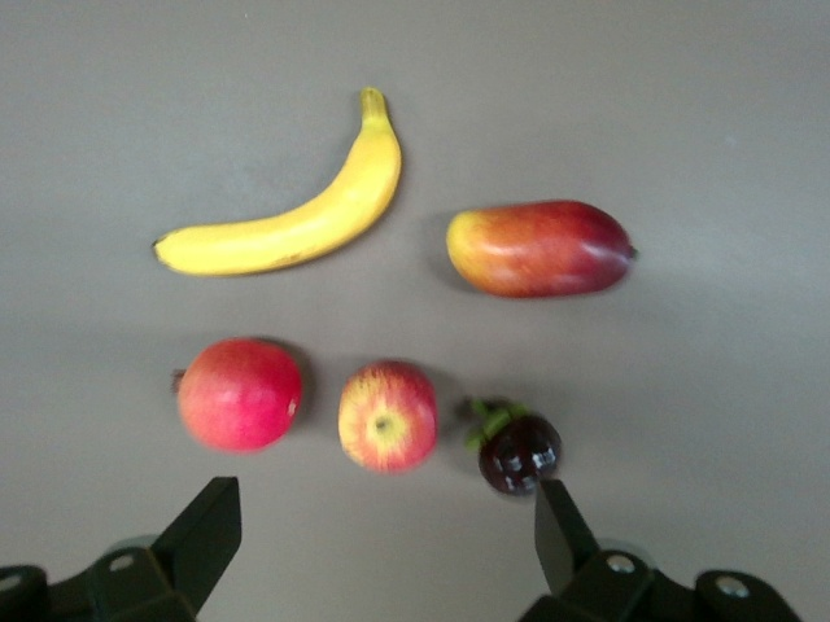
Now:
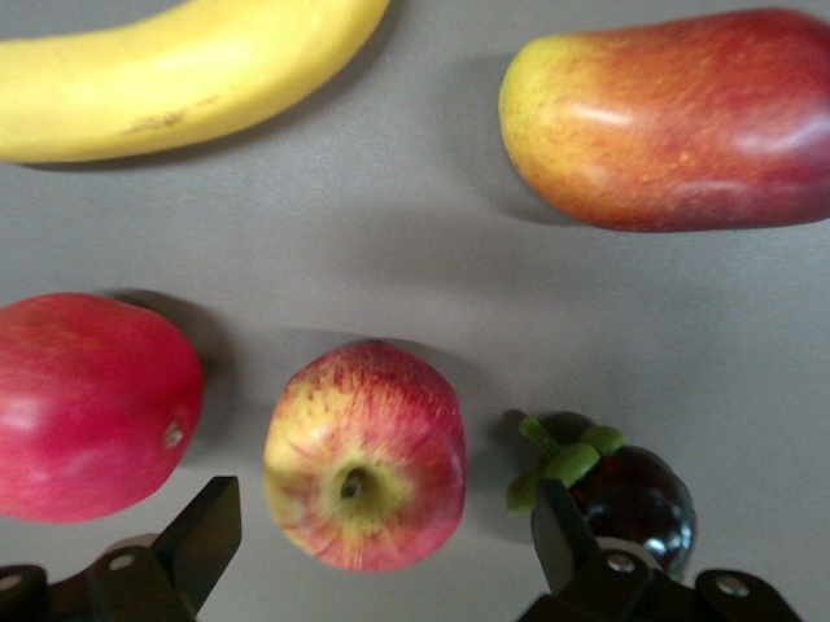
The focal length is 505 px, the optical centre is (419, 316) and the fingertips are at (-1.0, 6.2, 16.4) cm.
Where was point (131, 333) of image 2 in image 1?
[272, 356]
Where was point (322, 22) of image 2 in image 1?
[363, 209]
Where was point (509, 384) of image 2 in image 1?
[464, 381]
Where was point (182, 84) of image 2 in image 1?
[300, 240]
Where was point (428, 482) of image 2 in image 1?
[417, 422]
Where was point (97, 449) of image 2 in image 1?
[260, 412]
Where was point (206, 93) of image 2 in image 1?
[311, 243]
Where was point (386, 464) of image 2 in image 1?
[397, 413]
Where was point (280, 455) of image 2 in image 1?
[348, 408]
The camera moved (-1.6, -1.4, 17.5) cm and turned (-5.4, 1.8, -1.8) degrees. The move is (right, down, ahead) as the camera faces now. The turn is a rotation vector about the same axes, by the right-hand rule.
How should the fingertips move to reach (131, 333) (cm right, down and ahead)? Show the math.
Match in image 1: (272, 356)
Lens distortion: small
Without the rotation = (272, 356) rotated by (5.4, -1.8, 1.8) degrees = (255, 304)
Shift in x = 255 - 131 = 124 px
Pixels from centre = 255 - 419 = -164 px
Depth = (focal length · move right - pixels from centre · move ahead) / shift = (505 · (-1.6) - (-164) · 17.5) / 124 = (-808 - (-2870)) / 124 = 2062 / 124 = 16.6 cm
Right of the camera = (x - centre x) · depth / focal length = (131 - 419) · 16.6 / 505 = -9.5 cm
Down from the camera = (y - centre y) · depth / focal length = (333 - 316) · 16.6 / 505 = 0.6 cm
Offset = (right, down, depth) - fingertips = (-9.5, 0.6, 16.6) - (-1.0, 6.2, 16.4) = (-8.5, -5.6, 0.2) cm
Between the fingers? no
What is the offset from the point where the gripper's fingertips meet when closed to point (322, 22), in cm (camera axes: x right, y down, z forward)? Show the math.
Match in image 1: (363, 209)
Lens distortion: small
Without the rotation = (363, 209) rotated by (5.4, -1.8, 1.8) degrees = (350, 156)
Shift in y = 156 - 22 = 134 px
Pixels from centre = 156 - 316 = -160 px
Depth = (focal length · move down - pixels from centre · move ahead) / shift = (505 · (-1.4) - (-160) · 17.5) / 134 = (-707 - (-2800)) / 134 = 2093 / 134 = 15.6 cm
Right of the camera = (x - centre x) · depth / focal length = (322 - 419) · 15.6 / 505 = -3.0 cm
Down from the camera = (y - centre y) · depth / focal length = (22 - 316) · 15.6 / 505 = -9.1 cm
Offset = (right, down, depth) - fingertips = (-3.0, -9.1, 15.6) - (-1.0, 6.2, 16.4) = (-2.0, -15.3, -0.8) cm
Between the fingers? no
